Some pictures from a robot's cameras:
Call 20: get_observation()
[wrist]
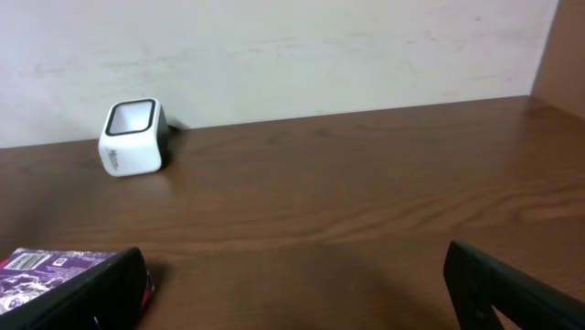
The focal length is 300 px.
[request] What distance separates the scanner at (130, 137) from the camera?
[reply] 17.4in
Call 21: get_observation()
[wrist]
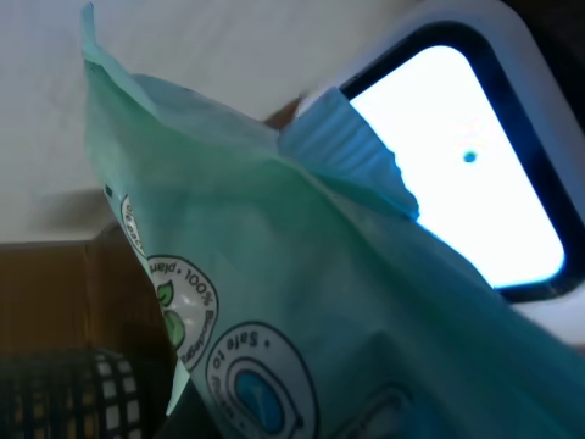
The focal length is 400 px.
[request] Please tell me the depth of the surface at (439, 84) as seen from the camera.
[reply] 7.9in
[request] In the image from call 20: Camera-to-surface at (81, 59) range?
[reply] 20.5in
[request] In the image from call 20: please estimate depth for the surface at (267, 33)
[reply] 20.5in
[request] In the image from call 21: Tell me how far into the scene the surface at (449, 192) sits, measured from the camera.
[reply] 7.8in
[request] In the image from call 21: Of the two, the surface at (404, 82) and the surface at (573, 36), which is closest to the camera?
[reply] The surface at (573, 36)
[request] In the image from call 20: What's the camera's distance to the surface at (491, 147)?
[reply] 18.0in
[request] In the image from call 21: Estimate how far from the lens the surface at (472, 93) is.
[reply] 7.4in
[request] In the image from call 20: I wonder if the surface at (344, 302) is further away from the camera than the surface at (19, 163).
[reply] No
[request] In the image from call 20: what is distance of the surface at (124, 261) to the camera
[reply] 3.3in
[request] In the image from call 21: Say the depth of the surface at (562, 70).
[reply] 6.5in
